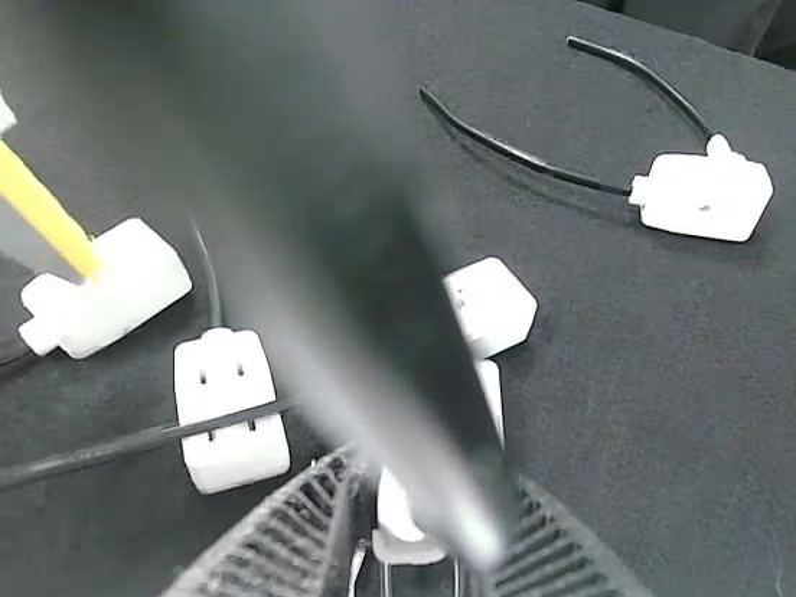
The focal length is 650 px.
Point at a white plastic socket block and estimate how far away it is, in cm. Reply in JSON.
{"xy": [222, 375], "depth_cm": 20.3}
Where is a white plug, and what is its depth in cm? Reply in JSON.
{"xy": [713, 195], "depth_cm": 27.4}
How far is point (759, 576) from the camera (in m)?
0.200
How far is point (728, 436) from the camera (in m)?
0.225
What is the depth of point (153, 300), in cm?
22.6
